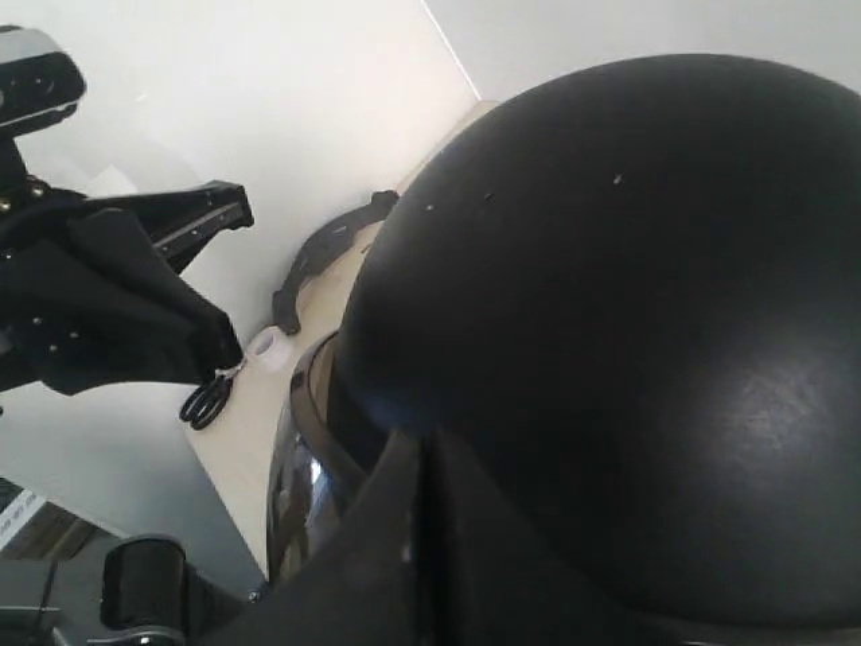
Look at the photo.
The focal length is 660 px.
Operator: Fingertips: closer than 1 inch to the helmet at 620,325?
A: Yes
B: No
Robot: B
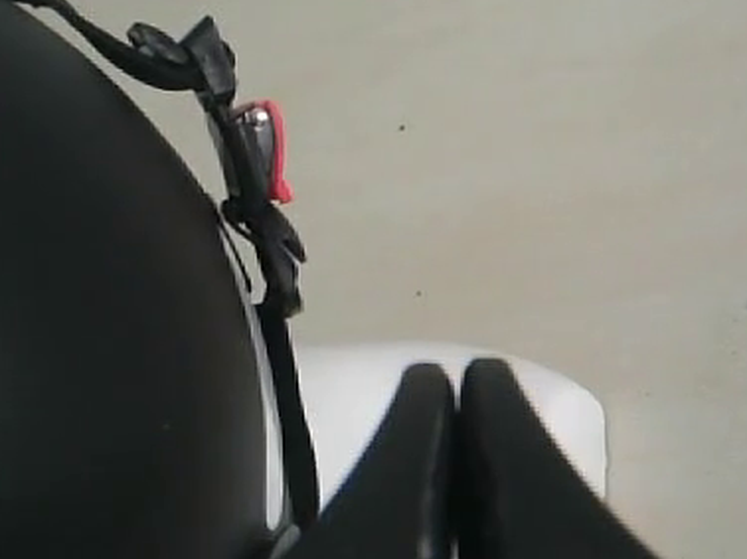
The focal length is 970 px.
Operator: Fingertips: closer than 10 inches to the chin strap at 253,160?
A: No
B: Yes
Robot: B
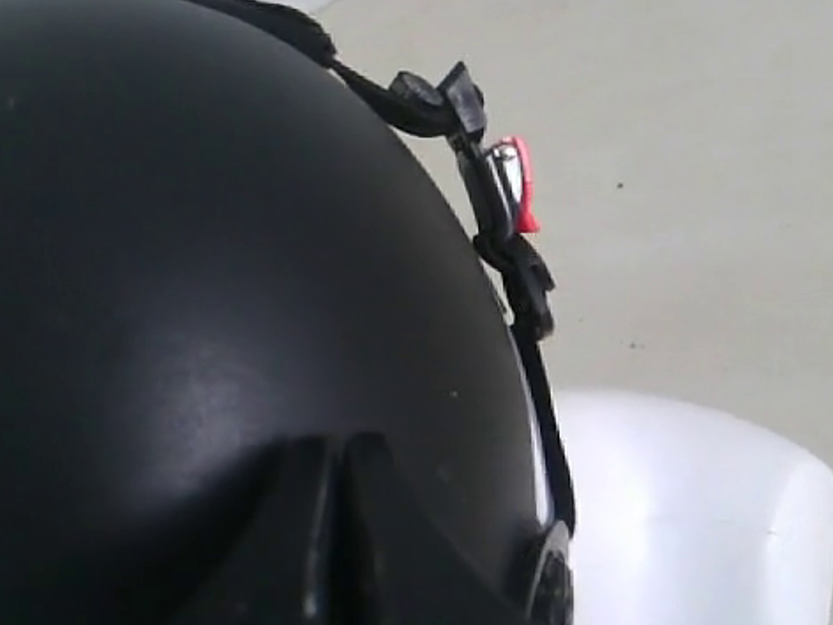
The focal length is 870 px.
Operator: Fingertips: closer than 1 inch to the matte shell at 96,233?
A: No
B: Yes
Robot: A
